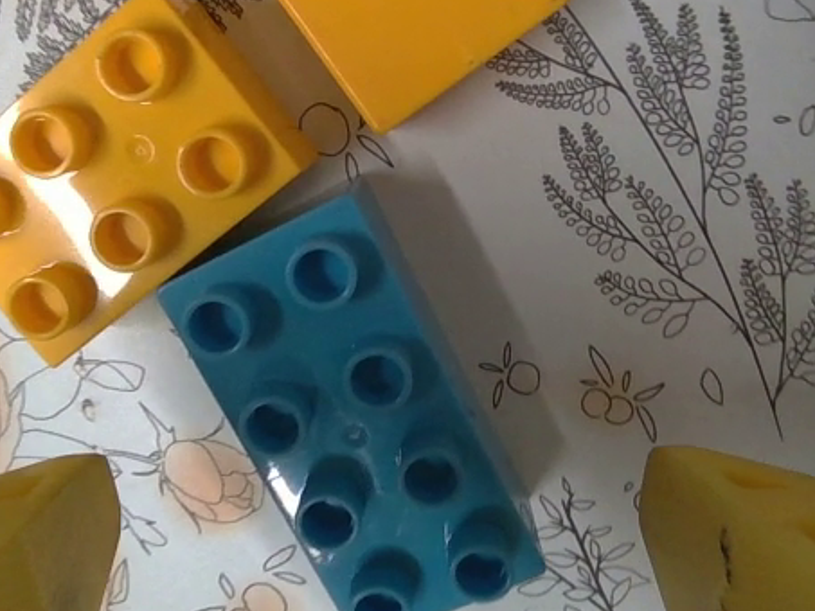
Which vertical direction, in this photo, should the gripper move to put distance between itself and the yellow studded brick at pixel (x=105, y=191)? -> Down
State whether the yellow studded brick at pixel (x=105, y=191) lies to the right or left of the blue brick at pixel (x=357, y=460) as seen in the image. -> Left
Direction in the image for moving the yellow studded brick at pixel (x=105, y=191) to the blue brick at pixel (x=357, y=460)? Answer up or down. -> Down
